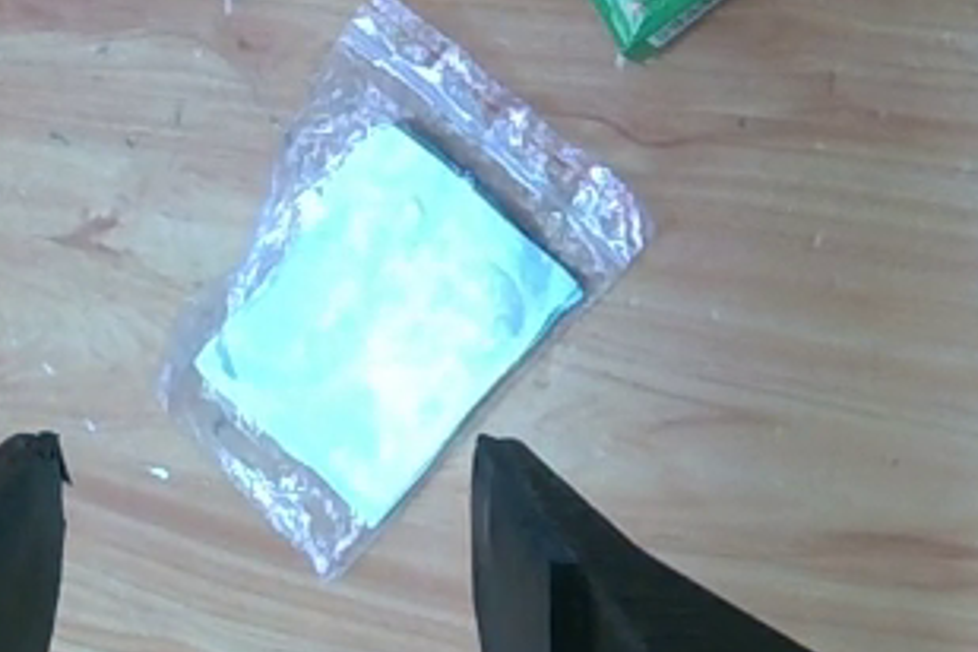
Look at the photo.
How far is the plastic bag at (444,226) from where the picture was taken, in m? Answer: roughly 0.335 m
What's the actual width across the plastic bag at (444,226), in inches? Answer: roughly 3.0 in
